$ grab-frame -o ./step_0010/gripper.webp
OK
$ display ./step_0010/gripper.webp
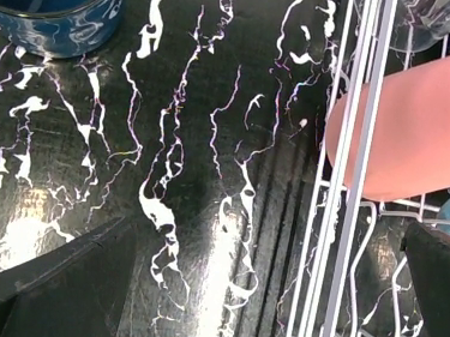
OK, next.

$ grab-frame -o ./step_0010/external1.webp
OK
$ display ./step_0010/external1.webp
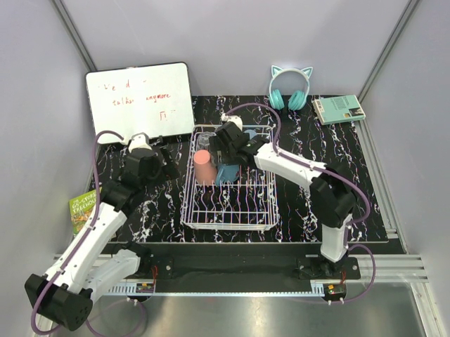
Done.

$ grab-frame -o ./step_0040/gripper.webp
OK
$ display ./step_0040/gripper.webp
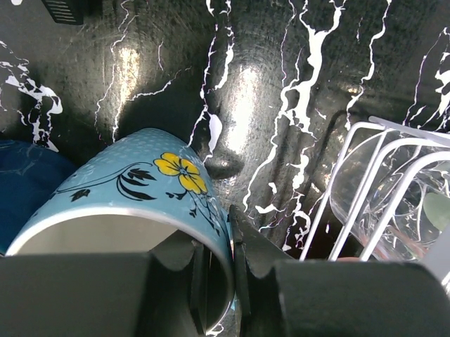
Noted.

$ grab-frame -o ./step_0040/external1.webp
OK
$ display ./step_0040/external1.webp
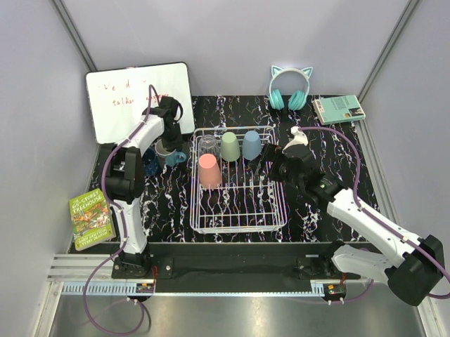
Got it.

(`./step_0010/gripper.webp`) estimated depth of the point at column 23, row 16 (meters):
0.229
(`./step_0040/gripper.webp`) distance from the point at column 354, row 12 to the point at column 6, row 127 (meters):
0.218
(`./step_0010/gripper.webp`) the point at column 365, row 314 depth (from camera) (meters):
0.344
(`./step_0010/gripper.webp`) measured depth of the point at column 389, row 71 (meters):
0.357
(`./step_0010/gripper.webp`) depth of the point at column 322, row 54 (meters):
0.347
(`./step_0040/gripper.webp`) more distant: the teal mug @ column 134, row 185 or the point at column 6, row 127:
point at column 6, row 127
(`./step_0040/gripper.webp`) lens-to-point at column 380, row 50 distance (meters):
0.165
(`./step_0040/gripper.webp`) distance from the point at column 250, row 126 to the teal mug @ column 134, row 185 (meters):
0.107
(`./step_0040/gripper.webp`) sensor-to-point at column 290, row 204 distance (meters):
0.220
